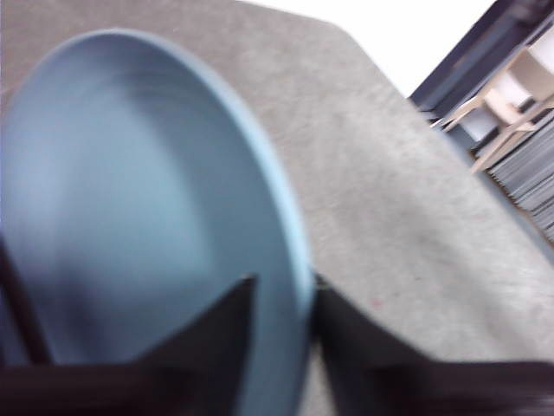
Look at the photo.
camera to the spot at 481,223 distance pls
approximately 658 mm

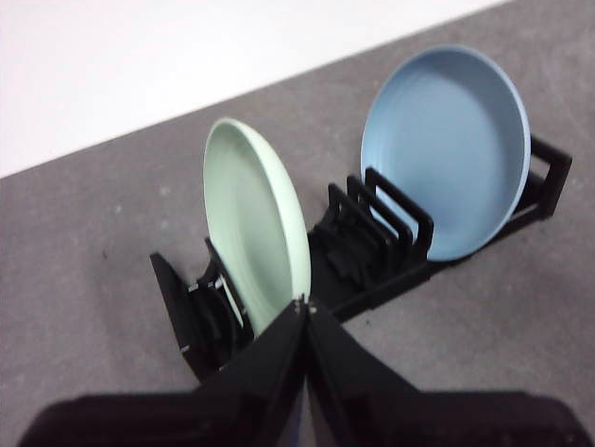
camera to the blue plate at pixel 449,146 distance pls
approximately 420 mm

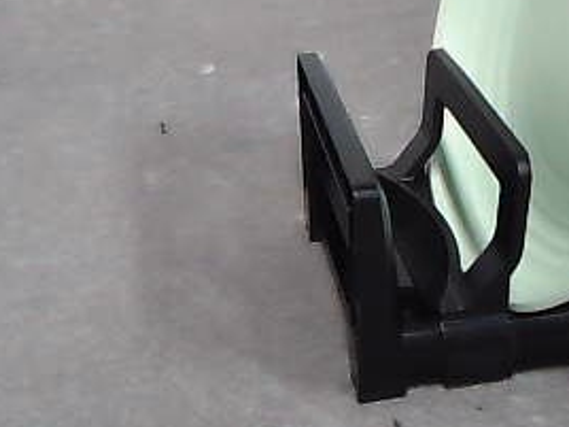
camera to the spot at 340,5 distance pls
approximately 664 mm

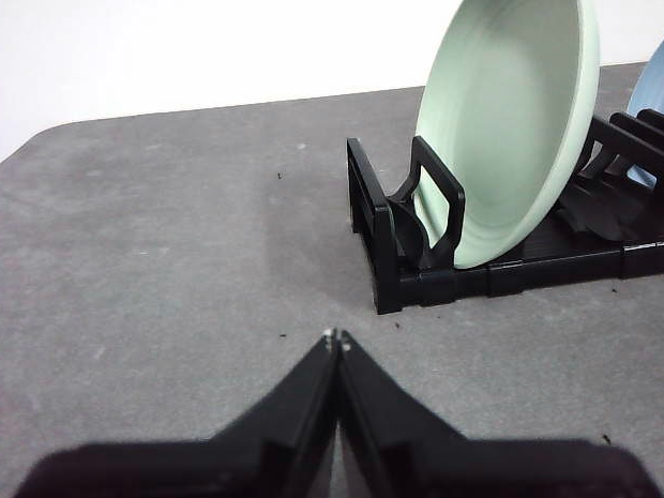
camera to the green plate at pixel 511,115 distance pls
approximately 320 mm

